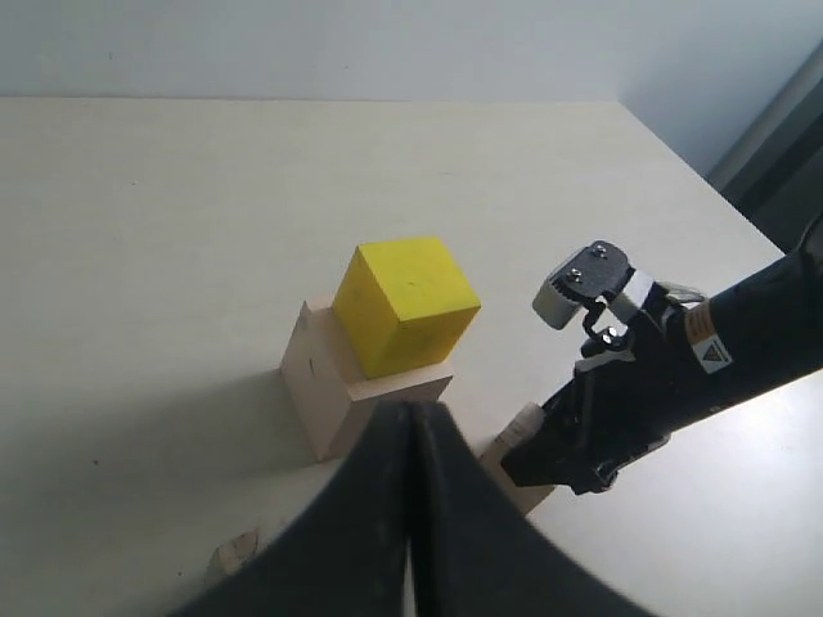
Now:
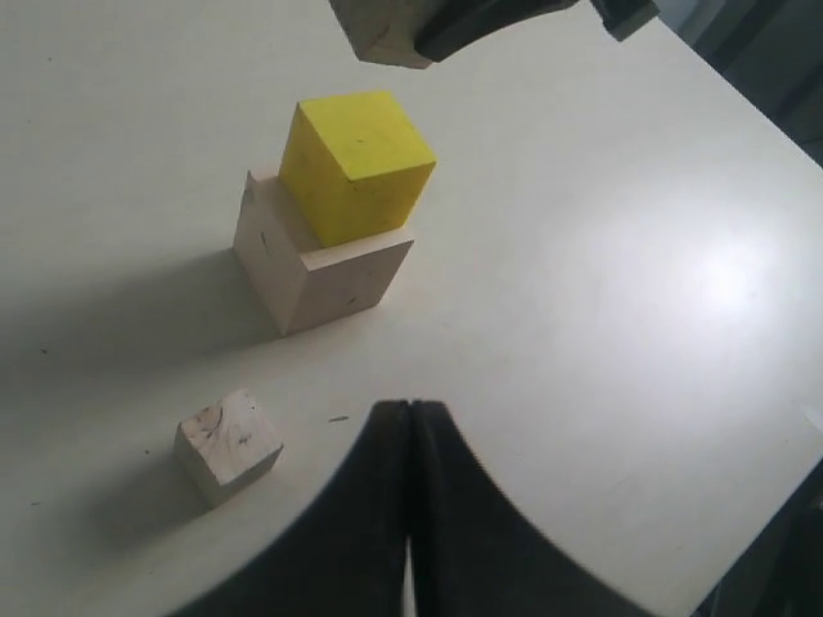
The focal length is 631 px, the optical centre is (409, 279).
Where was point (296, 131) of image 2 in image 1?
[353, 270]
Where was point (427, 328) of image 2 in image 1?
hidden
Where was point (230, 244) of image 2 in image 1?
[278, 365]
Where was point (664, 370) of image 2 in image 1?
[701, 524]
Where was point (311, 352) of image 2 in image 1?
hidden
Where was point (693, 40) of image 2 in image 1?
[722, 185]
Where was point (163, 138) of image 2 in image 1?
[226, 261]
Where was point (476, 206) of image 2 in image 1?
[512, 339]
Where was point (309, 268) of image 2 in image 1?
[353, 397]
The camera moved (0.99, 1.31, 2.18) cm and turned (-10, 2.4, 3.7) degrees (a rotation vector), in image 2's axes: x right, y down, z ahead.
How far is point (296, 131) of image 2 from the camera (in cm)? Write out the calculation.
Same point in image 1: (353, 270)
Lens distortion: small
Without the rotation = (353, 270) rotated by (10, -2.4, -3.7) degrees = (321, 163)
Shift in y = 163 - 131 = 32 px
Pixels from centre = 163 - 279 = -116 px
Depth = (focal length × move down - pixels from centre × move ahead) / shift = (631 × 1.31 - (-116) × 2.18) / 32 = (826.61 - (-252.88)) / 32 = 1079.49 / 32 = 33.7 cm
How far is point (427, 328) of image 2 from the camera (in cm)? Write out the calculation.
Same point in image 1: hidden, so can't triangulate
Estimated depth ≈ 45.9 cm
